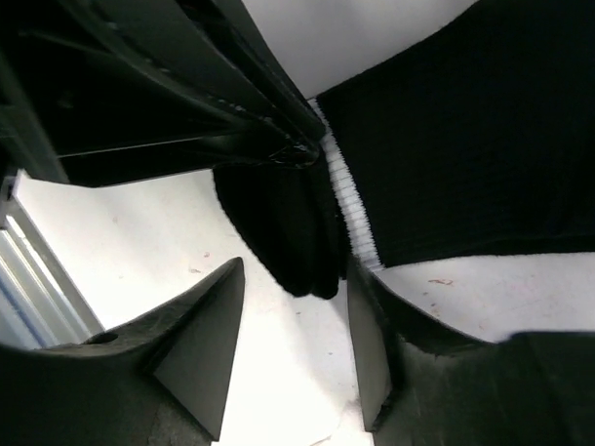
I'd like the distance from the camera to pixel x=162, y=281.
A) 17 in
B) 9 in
B
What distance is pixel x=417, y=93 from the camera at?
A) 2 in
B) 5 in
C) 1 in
B
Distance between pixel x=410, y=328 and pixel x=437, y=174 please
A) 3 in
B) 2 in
A
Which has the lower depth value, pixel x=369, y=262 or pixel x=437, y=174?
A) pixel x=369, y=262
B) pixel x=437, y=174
B
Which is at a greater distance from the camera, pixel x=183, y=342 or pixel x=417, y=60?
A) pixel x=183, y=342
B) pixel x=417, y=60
B
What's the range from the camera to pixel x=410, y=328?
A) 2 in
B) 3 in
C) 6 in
B
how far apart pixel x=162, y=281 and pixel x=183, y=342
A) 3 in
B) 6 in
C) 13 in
B
